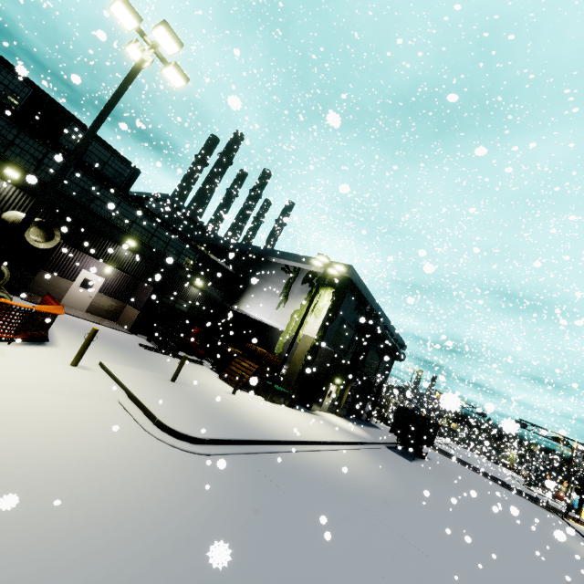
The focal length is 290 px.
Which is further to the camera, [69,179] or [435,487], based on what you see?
[435,487]

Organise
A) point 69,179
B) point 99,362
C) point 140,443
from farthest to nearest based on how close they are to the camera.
1. point 69,179
2. point 99,362
3. point 140,443

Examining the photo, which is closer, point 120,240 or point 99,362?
point 99,362

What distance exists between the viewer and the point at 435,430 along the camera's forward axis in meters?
30.8

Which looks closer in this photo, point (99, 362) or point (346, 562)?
point (346, 562)

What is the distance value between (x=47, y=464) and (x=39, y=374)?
12.7ft

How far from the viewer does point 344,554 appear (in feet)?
21.0

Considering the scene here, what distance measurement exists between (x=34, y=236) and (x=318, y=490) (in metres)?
15.2

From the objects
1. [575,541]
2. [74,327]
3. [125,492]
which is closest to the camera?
[125,492]

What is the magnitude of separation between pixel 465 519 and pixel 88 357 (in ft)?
59.9

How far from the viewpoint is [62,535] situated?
3.82 metres

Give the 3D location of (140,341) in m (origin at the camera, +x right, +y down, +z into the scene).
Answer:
(-9.72, 3.18, 18.67)

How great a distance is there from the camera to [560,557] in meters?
15.5

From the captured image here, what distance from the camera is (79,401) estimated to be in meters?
7.60

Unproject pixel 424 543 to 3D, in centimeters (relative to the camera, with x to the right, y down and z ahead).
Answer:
(410, 776, 901)

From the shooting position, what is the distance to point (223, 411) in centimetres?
1159

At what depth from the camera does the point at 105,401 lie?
8305 mm

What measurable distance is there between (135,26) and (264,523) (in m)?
13.4

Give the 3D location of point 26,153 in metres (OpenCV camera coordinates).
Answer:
(-12.88, -6.72, 14.19)

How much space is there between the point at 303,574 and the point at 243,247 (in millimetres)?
24358

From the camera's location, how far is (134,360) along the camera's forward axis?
13523mm

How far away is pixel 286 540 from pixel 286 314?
683 inches

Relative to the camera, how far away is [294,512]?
7.16 meters
